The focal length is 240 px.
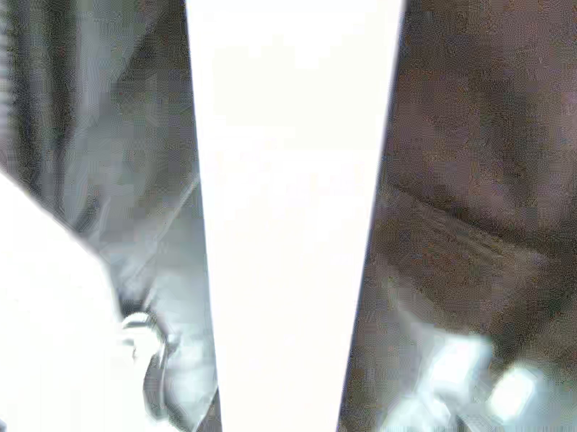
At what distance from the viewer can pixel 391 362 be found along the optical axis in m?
0.082

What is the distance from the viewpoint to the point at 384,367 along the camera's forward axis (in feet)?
0.273

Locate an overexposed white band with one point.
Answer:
[285, 187]

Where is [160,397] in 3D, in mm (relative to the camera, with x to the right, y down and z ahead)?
(-44, 57, 79)

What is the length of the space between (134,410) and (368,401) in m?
0.069

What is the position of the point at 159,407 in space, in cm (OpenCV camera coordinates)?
(-4.4, 6.0, 7.9)

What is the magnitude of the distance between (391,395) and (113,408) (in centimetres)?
7.6

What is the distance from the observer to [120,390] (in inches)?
3.38

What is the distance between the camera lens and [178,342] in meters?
0.093

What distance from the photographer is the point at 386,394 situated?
0.250 feet

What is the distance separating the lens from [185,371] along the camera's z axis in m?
0.095

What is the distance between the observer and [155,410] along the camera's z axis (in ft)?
0.256

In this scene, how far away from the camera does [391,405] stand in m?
0.075
